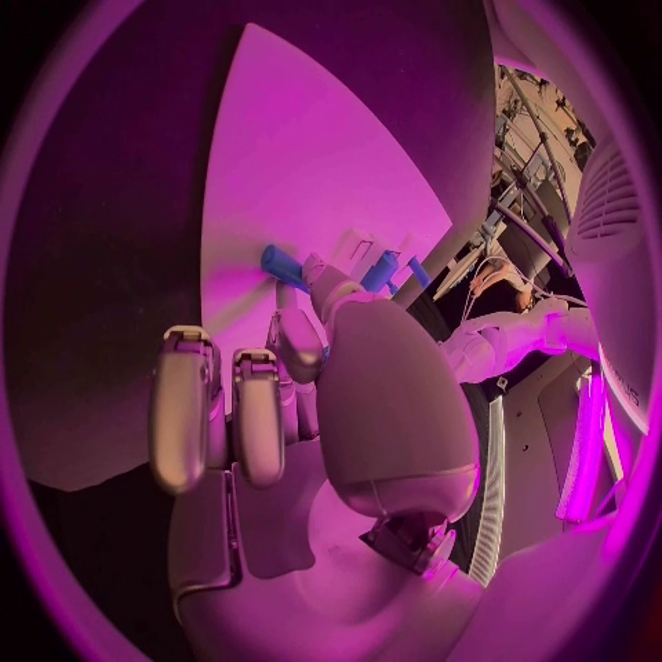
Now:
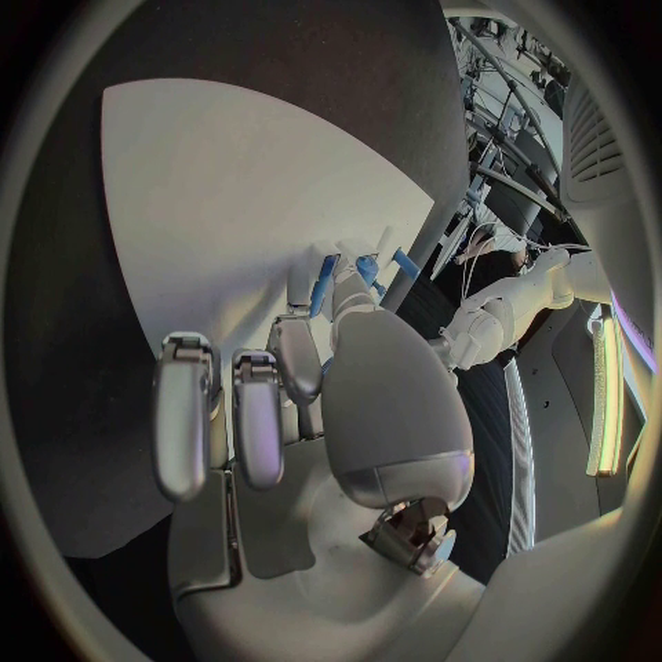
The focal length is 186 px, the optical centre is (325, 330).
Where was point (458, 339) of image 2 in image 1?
[452, 355]
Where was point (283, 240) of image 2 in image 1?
[331, 215]
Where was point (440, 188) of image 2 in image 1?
[460, 213]
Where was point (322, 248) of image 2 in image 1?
[359, 233]
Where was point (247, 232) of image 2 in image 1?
[309, 197]
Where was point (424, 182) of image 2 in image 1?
[447, 204]
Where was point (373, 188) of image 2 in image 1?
[406, 196]
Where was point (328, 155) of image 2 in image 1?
[382, 157]
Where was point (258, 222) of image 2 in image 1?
[319, 192]
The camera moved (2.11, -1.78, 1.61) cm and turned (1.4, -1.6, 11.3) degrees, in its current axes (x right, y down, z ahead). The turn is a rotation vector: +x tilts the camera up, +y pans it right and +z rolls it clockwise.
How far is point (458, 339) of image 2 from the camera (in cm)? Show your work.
Match in image 1: (452, 355)
Lens distortion: too large to triangulate
Estimated depth ≈ 29.0 cm
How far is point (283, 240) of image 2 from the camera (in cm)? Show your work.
Match in image 1: (331, 215)
Lens distortion: too large to triangulate
Estimated depth ≈ 10.7 cm
